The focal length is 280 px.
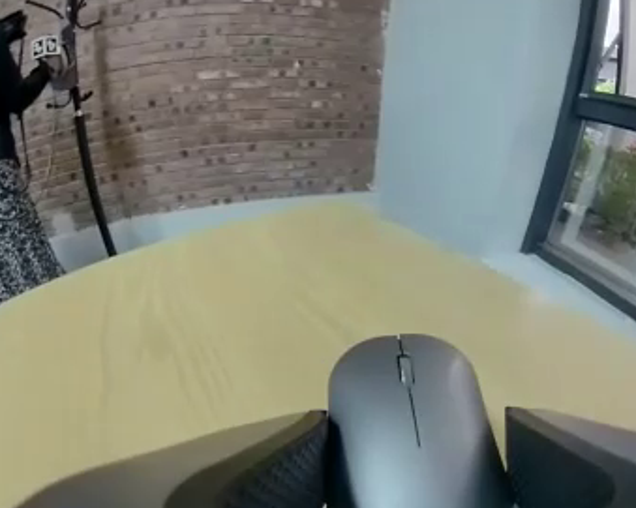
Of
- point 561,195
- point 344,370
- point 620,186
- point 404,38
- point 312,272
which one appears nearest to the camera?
point 344,370

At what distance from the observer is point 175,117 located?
1.501 m

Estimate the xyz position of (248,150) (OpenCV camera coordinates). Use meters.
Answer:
(-0.418, -0.593, 1.678)

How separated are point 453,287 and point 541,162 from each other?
0.958 m

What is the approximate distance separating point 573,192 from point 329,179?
141.3 cm

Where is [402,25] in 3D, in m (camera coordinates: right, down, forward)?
(0.372, -1.286, 1.306)

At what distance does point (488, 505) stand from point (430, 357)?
5.3cm

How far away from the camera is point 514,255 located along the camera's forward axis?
3.278 ft

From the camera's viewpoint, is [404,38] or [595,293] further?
[404,38]

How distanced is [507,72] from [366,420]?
1.095m

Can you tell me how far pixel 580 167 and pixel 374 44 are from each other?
1.369m

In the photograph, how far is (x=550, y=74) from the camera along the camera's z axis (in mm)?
655

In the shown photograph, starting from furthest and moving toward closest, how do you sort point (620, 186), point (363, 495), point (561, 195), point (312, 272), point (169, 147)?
1. point (169, 147)
2. point (561, 195)
3. point (620, 186)
4. point (312, 272)
5. point (363, 495)

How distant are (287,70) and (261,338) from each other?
5.512ft

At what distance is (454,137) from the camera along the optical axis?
104.5cm

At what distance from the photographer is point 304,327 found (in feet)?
0.819

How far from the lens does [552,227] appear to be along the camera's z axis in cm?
94.8

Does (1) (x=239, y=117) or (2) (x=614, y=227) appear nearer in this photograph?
(2) (x=614, y=227)

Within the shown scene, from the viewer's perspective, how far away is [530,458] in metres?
0.053

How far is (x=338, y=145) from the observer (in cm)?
176.6

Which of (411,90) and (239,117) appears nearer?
(411,90)

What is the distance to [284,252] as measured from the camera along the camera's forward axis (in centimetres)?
37.3

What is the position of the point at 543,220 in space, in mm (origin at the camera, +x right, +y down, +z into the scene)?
(919, -162, 928)
